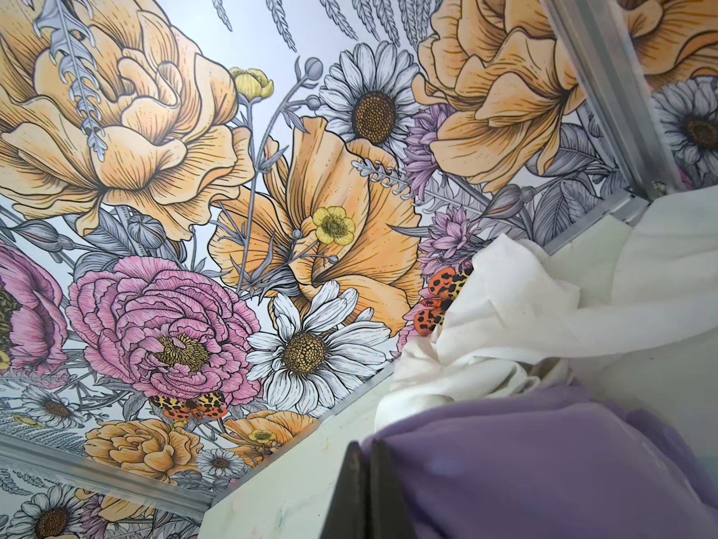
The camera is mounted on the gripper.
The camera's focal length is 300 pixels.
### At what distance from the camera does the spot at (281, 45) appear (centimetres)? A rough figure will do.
Around 34 cm.

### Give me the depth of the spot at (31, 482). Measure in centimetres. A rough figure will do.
The spot at (31, 482) sits about 67 cm away.

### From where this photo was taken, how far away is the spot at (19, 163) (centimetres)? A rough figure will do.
Its depth is about 40 cm.

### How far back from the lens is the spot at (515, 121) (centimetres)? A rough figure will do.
Somewhere near 38 cm.

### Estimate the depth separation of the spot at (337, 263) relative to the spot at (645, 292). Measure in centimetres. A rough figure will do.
Around 18 cm, I think.

